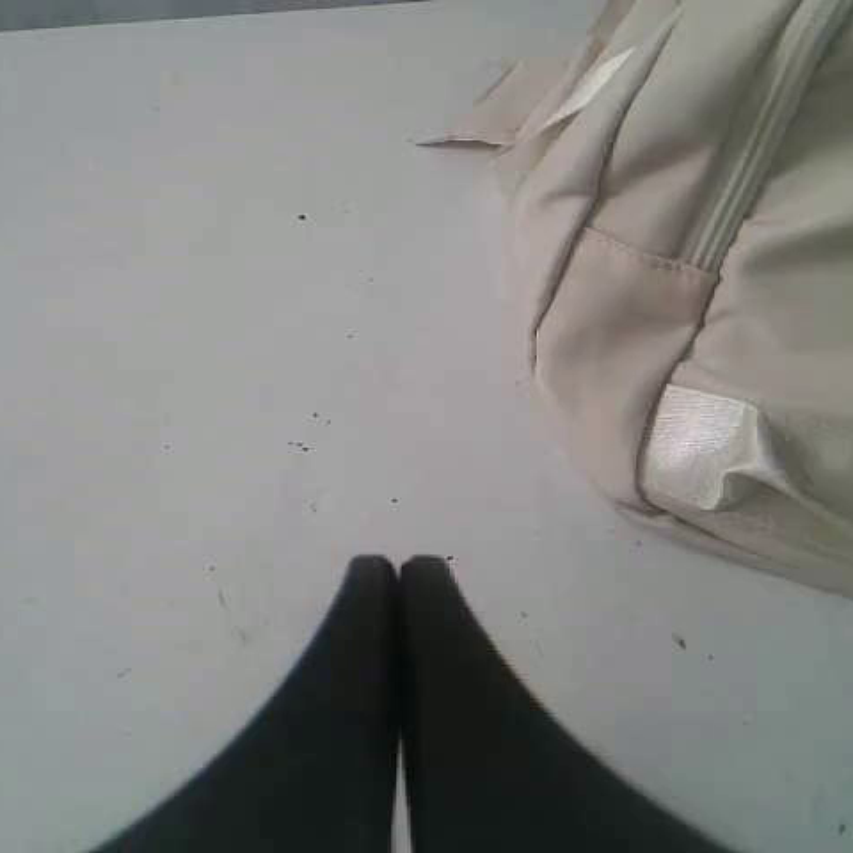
Operator: What distance along the pointing axis separates the jaws from the zipper located at x=733, y=194? Reply in plain English.
Robot: Ignoring sideways offset, the zipper located at x=733, y=194 is ahead of the fingertips along the tool axis by 5.7 in.
Operator: Compared with the jaws, is the zipper located at x=733, y=194 on the left or the right? Reply in plain English.
Robot: Relative to my fingers, the zipper located at x=733, y=194 is on my right.
